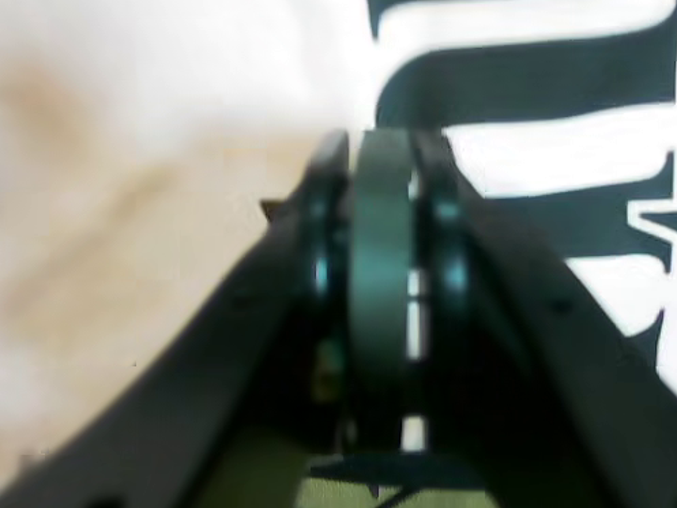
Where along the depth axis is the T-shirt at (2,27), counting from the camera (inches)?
7.0in.
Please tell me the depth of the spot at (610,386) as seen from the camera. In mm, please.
70mm.
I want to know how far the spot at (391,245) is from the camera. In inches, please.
3.6in.
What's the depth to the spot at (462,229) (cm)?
9.3cm.
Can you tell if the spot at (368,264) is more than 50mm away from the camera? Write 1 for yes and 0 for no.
1
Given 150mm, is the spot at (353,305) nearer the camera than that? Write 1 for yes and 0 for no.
1
